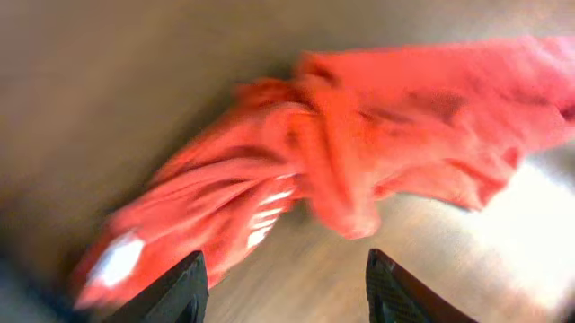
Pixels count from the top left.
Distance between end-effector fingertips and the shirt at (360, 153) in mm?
approx 193 millimeters
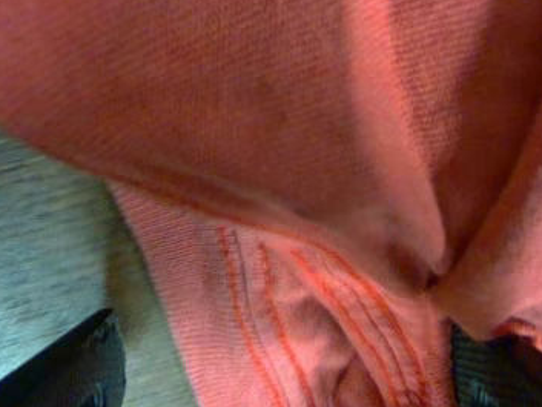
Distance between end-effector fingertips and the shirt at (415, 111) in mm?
approx 48 millimeters
